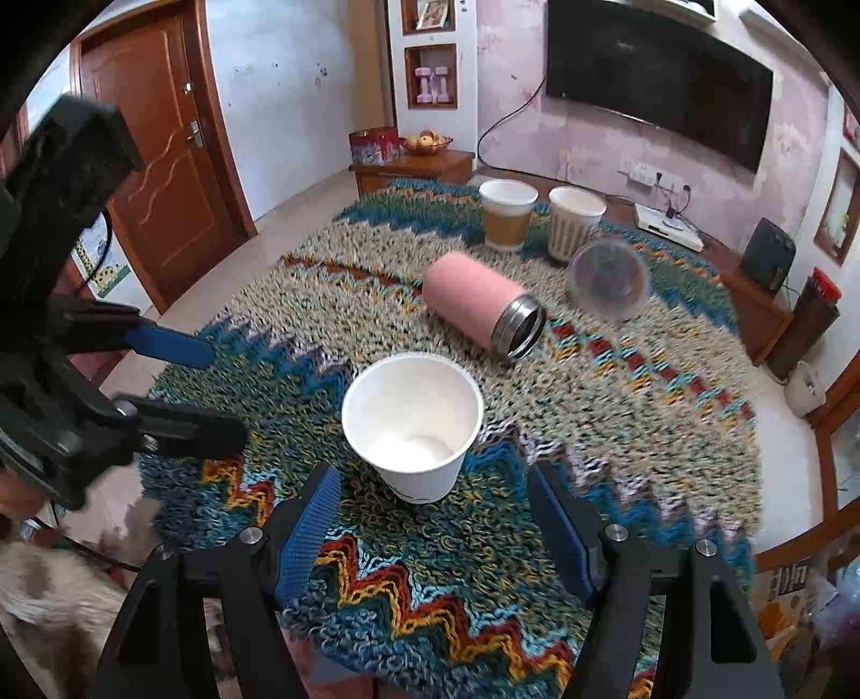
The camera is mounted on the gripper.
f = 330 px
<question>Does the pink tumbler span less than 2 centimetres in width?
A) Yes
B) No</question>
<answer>B</answer>
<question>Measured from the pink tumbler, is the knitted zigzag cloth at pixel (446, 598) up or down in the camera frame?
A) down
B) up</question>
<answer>A</answer>
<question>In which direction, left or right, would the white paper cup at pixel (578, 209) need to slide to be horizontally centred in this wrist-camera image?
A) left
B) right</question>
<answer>A</answer>
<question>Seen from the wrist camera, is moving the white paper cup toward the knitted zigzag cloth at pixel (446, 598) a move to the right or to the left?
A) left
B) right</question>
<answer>A</answer>
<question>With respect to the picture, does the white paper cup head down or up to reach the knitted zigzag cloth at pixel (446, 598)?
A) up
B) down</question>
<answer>B</answer>
